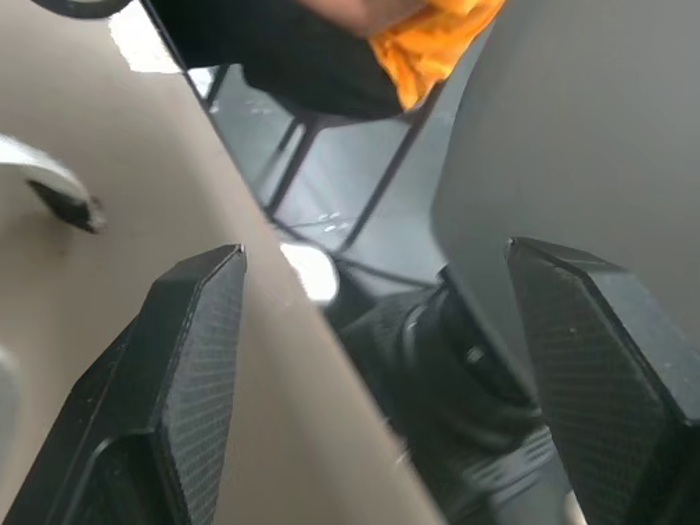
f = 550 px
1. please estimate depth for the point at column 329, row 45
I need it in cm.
90.9 centimeters
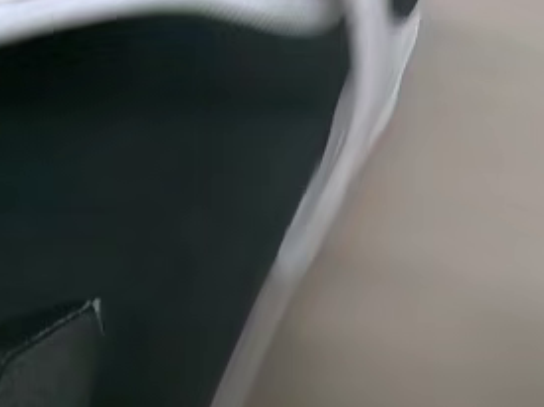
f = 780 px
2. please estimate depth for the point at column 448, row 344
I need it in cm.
13.6 centimeters
